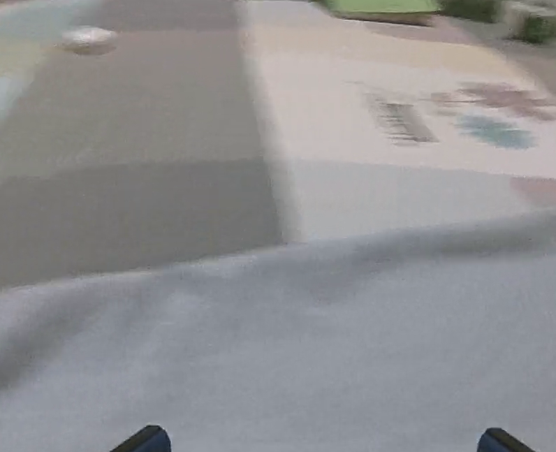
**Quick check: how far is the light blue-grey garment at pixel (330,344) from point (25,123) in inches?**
13.0 inches

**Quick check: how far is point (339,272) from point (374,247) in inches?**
1.0 inches

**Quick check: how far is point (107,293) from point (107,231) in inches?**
2.6 inches

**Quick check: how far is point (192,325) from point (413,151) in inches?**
9.3 inches

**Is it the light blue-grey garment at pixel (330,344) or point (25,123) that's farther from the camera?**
Point (25,123)

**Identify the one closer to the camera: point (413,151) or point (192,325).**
Point (192,325)

